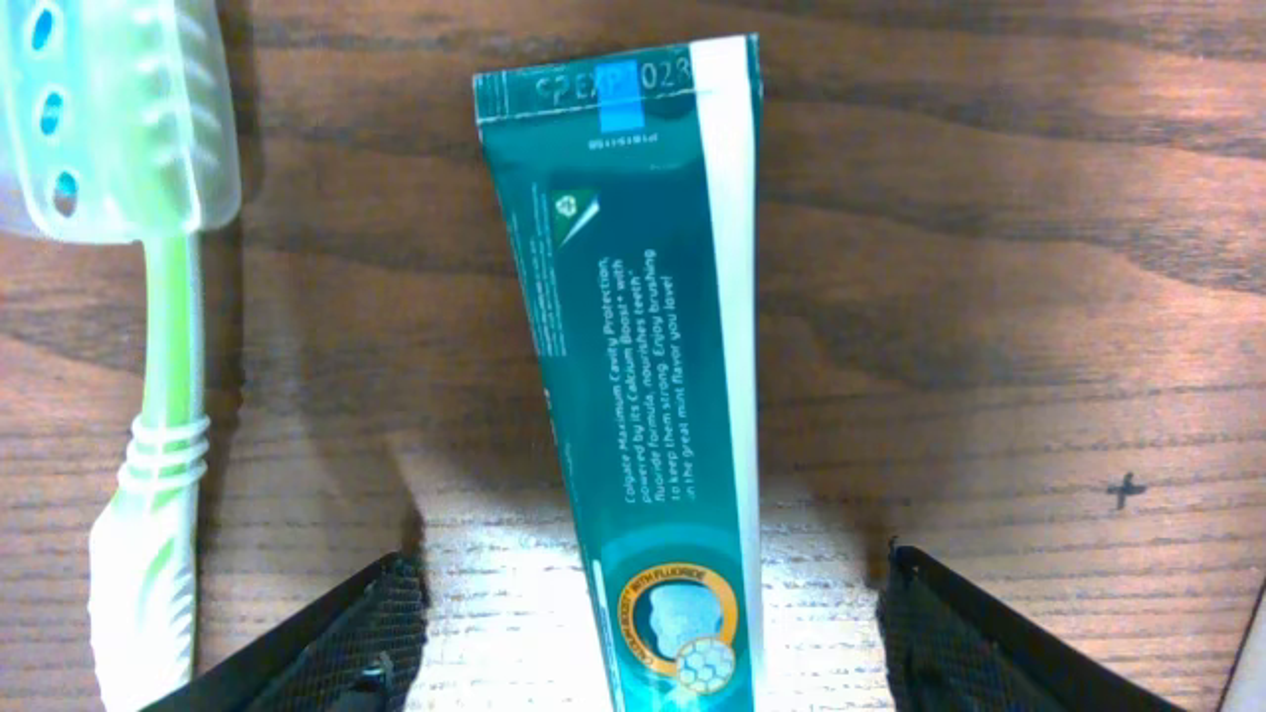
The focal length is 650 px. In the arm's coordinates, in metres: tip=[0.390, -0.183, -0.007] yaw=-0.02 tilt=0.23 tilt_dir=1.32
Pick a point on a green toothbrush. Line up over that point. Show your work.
Green toothbrush: at (159, 376)
Spot straight below the gripper: (631, 585)
Offset right in the image ≈ -0.058 m
Offset up in the image ≈ 0.034 m
Image right, in the arm's axes = (cos(yaw), sin(yaw)) = (cos(-0.02), sin(-0.02)) = (1.000, -0.020)
Image up, in the arm's axes = (-sin(yaw), cos(yaw)) = (0.020, 1.000)
Move = offset right × image right + offset up × image up = -0.058 × (1.000, -0.020) + 0.034 × (0.020, 1.000) = (-0.057, 0.035) m
Goal = tip + move = (0.390, -0.183) + (-0.057, 0.035) = (0.333, -0.148) m
Length of the move = √((-0.057)² + 0.035²) = 0.067 m
Lined up before the move (within 0.02 m)? 0.067 ≥ 0.02, so no
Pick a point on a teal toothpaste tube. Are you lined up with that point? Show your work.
Teal toothpaste tube: at (643, 376)
Spot straight below the gripper: (631, 585)
Offset right in the image ≈ 0.000 m
Offset up in the image ≈ 0.036 m
Image right, in the arm's axes = (cos(yaw), sin(yaw)) = (cos(-0.02), sin(-0.02)) = (1.000, -0.020)
Image up, in the arm's axes = (-sin(yaw), cos(yaw)) = (0.020, 1.000)
Move = offset right × image right + offset up × image up = 0.000 × (1.000, -0.020) + 0.036 × (0.020, 1.000) = (0.001, 0.036) m
Goal = tip + move = (0.390, -0.183) + (0.001, 0.036) = (0.391, -0.147) m
Length of the move = √(0.001² + 0.036²) = 0.036 m
Lined up (within 0.02 m)? 0.036 ≥ 0.02, so no
